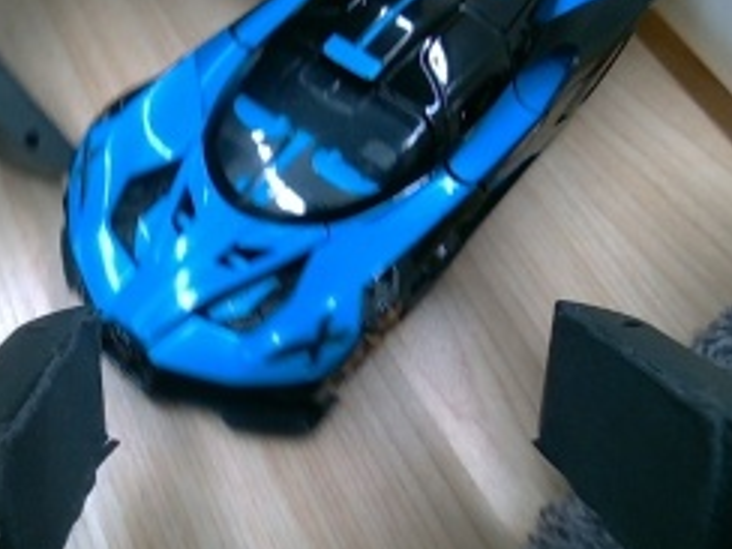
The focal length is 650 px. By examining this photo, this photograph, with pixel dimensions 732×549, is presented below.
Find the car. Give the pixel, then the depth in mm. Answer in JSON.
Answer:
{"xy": [337, 163], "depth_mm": 119}

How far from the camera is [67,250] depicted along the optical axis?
11.5 cm

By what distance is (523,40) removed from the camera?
13.4 centimetres

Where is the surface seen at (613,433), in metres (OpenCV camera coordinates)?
(0.029, 0.019, 0.081)

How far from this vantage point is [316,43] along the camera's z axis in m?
0.127

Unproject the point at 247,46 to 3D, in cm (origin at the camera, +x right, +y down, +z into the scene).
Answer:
(-2.4, -4.5, 12.8)

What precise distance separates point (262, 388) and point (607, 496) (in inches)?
2.15

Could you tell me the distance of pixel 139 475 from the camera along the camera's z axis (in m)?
0.113

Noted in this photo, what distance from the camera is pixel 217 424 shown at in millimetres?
119

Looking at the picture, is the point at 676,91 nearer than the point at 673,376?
No

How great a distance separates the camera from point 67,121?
148 millimetres

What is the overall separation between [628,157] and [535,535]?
92 mm

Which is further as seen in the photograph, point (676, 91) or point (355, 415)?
point (676, 91)

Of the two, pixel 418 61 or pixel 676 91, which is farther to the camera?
pixel 676 91

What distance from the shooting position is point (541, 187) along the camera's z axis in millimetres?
156

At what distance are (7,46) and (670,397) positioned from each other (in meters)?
0.165

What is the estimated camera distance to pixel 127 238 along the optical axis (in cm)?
11.3

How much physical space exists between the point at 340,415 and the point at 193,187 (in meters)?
0.051
